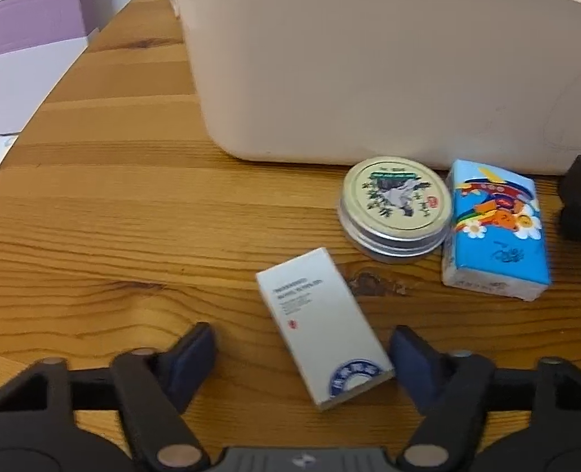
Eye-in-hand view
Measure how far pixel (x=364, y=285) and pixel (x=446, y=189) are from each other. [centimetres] About 6.1 centimetres
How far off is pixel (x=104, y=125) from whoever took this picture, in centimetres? About 25.3 centimetres
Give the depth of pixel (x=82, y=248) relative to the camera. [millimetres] About 194 millimetres
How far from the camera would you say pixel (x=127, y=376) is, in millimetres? About 88 millimetres
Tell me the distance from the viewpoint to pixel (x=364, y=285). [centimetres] About 18.1 centimetres
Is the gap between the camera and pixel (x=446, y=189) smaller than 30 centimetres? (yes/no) Yes
